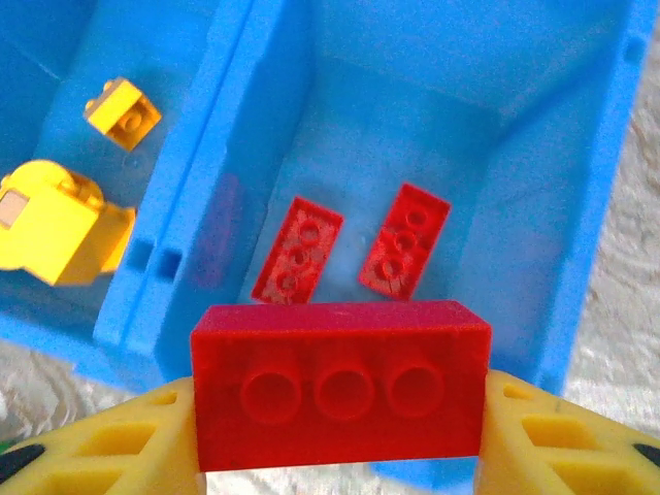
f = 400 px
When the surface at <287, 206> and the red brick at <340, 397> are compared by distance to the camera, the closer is the red brick at <340, 397>.
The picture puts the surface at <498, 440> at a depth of 63 mm.
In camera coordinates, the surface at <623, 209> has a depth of 267 mm.
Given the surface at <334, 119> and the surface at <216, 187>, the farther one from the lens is the surface at <334, 119>.
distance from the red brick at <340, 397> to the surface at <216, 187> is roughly 97 mm
